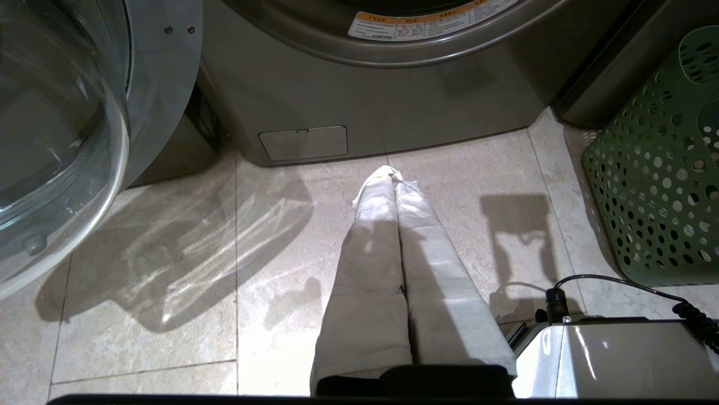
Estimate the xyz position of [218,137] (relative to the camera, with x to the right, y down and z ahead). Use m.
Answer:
(-0.301, -0.143, 0.785)

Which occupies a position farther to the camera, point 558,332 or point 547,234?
point 547,234

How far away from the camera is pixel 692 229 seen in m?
0.534

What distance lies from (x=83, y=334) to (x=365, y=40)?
0.720 meters

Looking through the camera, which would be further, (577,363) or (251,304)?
(251,304)

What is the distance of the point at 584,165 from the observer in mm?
792

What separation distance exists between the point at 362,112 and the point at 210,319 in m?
0.471

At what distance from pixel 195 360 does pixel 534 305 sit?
0.637m

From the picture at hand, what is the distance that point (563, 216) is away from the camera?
0.756 m

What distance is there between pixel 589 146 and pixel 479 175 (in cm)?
24.3

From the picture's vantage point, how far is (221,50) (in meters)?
0.467

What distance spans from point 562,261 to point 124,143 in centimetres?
75.2

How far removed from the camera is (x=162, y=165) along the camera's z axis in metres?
0.715

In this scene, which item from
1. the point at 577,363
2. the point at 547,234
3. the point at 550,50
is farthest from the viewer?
the point at 547,234

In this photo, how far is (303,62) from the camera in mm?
508

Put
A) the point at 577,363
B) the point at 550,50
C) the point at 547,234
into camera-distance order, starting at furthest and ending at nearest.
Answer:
the point at 547,234
the point at 550,50
the point at 577,363

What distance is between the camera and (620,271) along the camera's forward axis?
28.04 inches

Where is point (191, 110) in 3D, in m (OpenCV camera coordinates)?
(-0.297, -0.165, 0.644)

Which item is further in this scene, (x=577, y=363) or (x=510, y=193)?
(x=510, y=193)

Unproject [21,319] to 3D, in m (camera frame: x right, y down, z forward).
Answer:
(-0.634, 0.217, 0.680)

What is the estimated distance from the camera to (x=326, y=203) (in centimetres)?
76.6

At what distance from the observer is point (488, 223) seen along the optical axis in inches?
29.55

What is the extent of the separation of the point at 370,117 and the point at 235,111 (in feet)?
0.753
